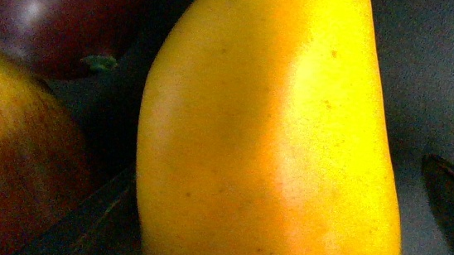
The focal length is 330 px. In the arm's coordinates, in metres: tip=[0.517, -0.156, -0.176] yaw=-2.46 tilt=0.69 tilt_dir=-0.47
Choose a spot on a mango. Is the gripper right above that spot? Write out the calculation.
Mango: at (265, 128)
Where the gripper would land: (291, 164)
Offset right in the image ≈ 0.005 m, ignoring height (the point only appears left of the landing spot because of the viewpoint)
Offset up in the image ≈ 0.011 m
Image right, in the arm's axes = (cos(yaw), sin(yaw)) = (cos(-2.46), sin(-2.46)) = (-0.777, -0.630)
Image up, in the arm's axes = (-sin(yaw), cos(yaw)) = (0.630, -0.777)
Move = offset right × image right + offset up × image up = 0.005 × (-0.777, -0.630) + 0.011 × (0.630, -0.777) = (0.003, -0.012) m
Goal = tip + move = (0.517, -0.156) + (0.003, -0.012) = (0.520, -0.168) m
Length of the move = √(0.003² + (-0.012)²) = 0.012 m
Lined up (within 0.02 m)? 0.012 < 0.02, so yes
